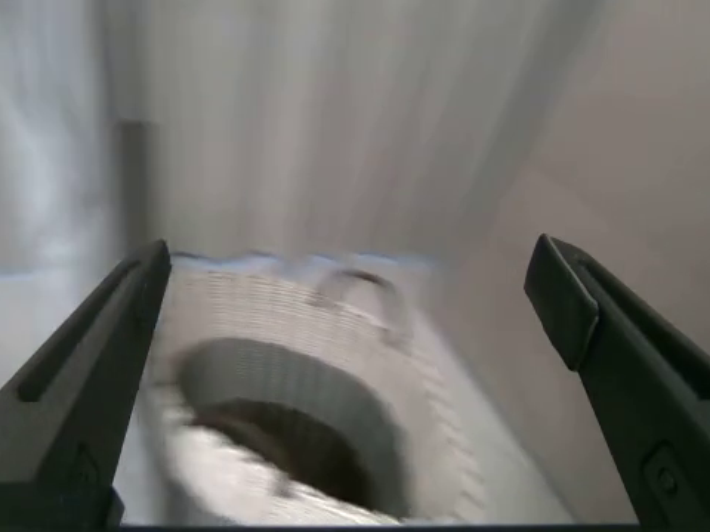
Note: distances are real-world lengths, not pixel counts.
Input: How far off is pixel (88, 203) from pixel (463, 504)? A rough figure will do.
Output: Close to 1.1 metres.
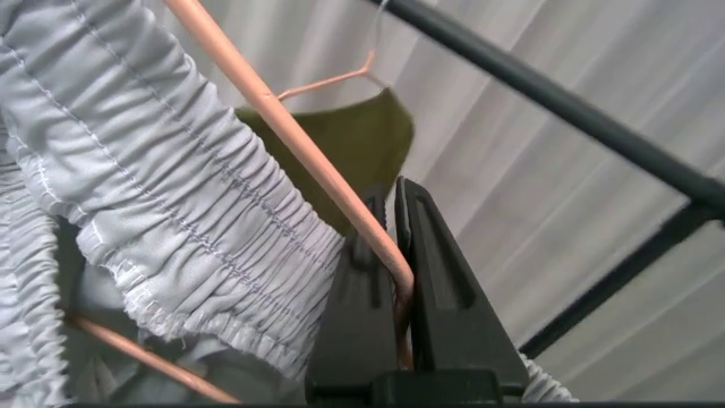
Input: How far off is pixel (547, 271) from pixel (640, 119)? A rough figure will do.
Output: Close to 0.5 metres.
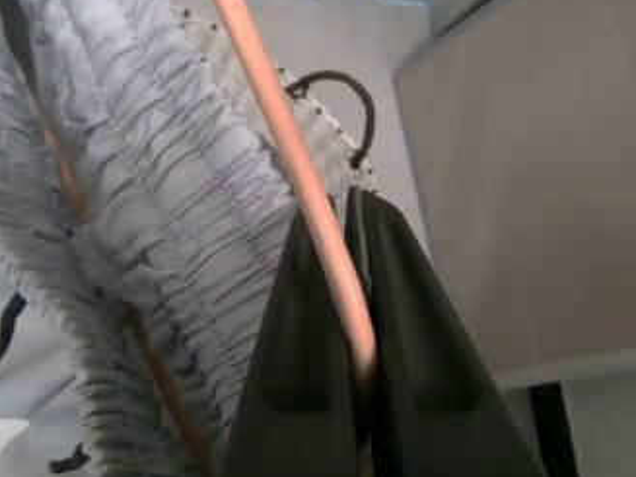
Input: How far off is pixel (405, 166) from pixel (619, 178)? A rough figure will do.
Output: Close to 0.6 metres.
